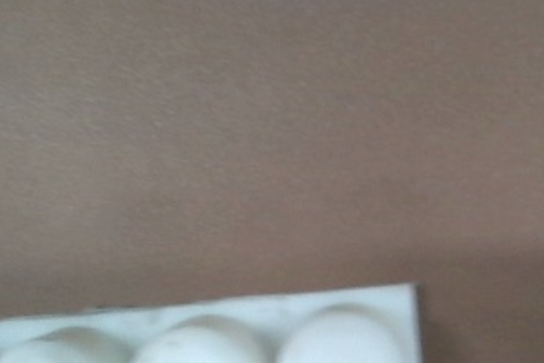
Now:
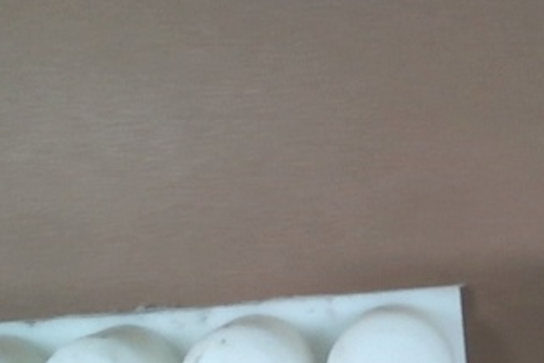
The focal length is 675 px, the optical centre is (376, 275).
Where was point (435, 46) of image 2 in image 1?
[32, 76]
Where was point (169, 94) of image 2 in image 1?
out of view
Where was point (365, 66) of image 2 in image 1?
out of view
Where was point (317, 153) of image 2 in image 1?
out of view
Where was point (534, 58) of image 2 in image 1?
[126, 90]
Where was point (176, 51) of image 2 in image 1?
out of view
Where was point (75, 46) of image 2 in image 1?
out of view
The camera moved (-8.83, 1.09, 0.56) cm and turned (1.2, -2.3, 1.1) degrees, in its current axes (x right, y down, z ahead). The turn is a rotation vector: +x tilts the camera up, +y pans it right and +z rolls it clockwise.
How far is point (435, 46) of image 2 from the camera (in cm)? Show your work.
Same point in image 1: (32, 76)
Lens distortion: small
Corrected for the turn = (32, 76) rotated by (-1.2, 2.3, -1.1) degrees = (64, 101)
Shift in x = 64 − 435 = -371 px
Pixels from centre = 64 − 376 = -312 px
Depth = (focal length × move right − pixels from centre × move ahead) ÷ shift = (675 × (-8.83) − (-312) × 0.56) ÷ (-371) = (-5960.25 − (-174.72)) ÷ (-371) = -5785.53 ÷ (-371) = 15.6 cm
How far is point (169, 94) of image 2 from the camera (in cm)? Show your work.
Same point in image 1: out of view, so can't triangulate
Depth by eye ≈ 16.0 cm
